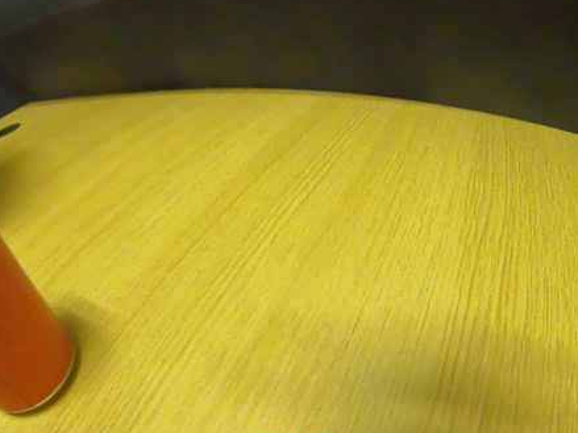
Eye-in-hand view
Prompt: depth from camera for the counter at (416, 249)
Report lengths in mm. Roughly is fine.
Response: Around 226 millimetres.

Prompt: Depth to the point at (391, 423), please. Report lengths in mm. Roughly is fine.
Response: Around 140 millimetres.

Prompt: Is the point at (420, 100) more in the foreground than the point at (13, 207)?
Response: No.

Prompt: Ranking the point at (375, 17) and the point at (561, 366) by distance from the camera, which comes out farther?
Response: The point at (375, 17).

